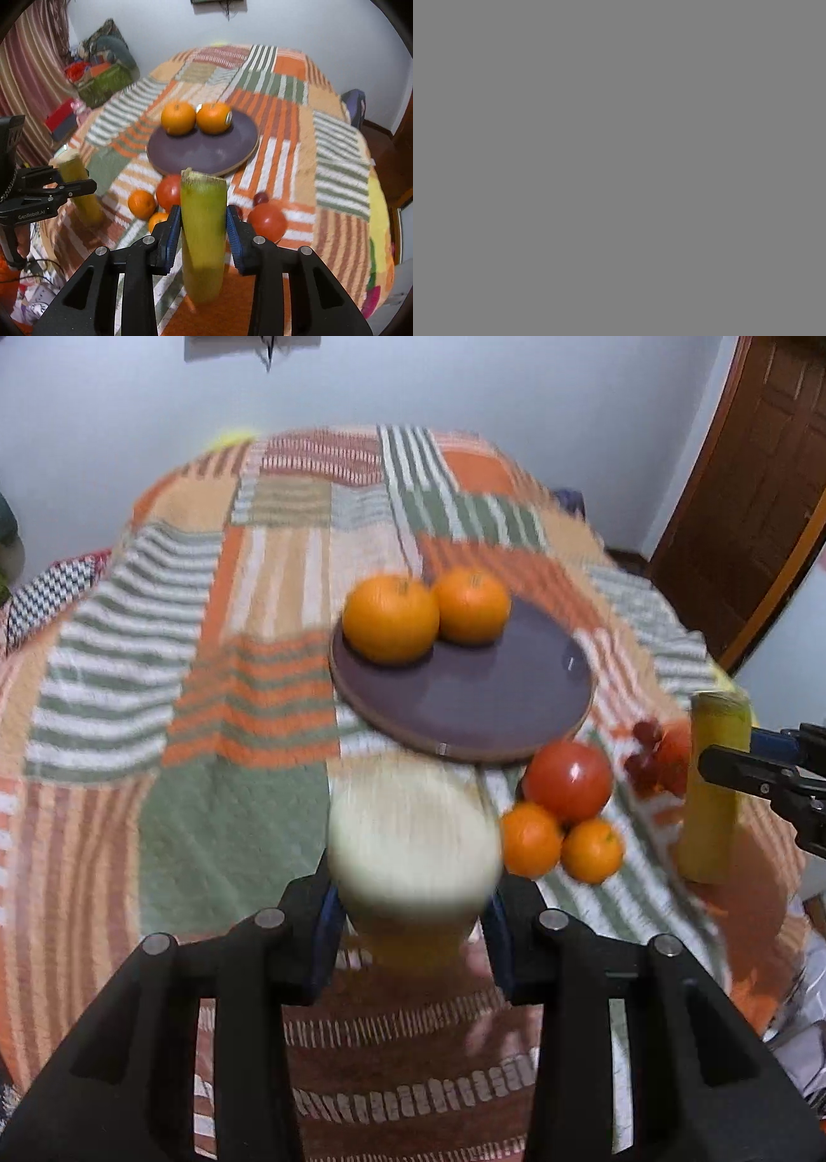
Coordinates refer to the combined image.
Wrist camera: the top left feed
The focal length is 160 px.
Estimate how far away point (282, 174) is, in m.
0.211
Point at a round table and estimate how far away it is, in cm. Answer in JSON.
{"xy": [335, 145], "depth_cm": 22.3}
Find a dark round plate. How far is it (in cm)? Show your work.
Pixel: (204, 152)
Endpoints: (148, 160), (258, 134)
Size in pixels = sqrt((258 - 148)**2 + (160 - 134)**2) = 113 px
Actual size ~ 17.9 cm
Distance from the camera = focal length * actual size / size in pixels = 160 * 17.9 / 113 = 25.3 cm
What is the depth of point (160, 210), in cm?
20.3
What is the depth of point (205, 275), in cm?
10.3
